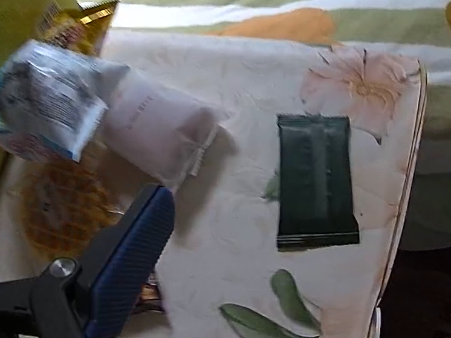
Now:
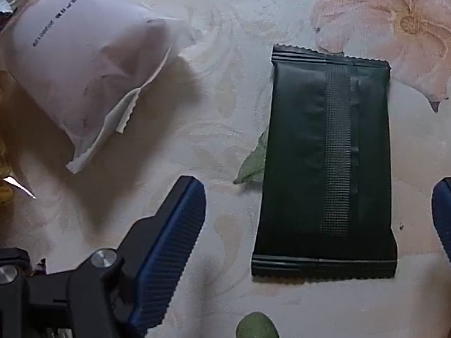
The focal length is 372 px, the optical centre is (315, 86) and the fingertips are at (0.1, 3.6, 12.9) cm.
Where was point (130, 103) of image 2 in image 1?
[197, 157]
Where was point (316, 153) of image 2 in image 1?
[308, 176]
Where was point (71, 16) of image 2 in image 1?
[151, 109]
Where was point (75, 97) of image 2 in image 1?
[163, 157]
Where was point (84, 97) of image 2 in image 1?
[170, 156]
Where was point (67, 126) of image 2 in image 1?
[161, 174]
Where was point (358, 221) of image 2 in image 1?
[334, 211]
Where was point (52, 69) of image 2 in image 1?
[145, 142]
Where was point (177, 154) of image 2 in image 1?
[227, 185]
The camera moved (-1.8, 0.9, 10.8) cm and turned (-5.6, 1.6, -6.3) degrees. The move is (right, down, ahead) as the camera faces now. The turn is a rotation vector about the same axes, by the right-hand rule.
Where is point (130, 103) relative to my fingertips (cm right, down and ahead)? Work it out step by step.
In image 1: (197, 157)
Lens distortion: too large to triangulate
Depth ≈ 13.3 cm
Right of the camera ≈ -7.3 cm
Down from the camera ≈ 0.7 cm
From the fingertips = (right, down, depth) - fingertips = (-7.3, 0.7, 13.3) - (0.1, 3.6, 12.9) = (-7.4, -2.9, 0.4) cm
Between the fingers? no
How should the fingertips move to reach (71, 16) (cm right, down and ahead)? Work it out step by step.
In image 1: (151, 109)
Lens distortion: too large to triangulate
Depth ≈ 13.4 cm
Right of the camera ≈ -10.7 cm
Down from the camera ≈ -3.0 cm
From the fingertips = (right, down, depth) - fingertips = (-10.7, -3.0, 13.4) - (0.1, 3.6, 12.9) = (-10.8, -6.6, 0.5) cm
Between the fingers? no
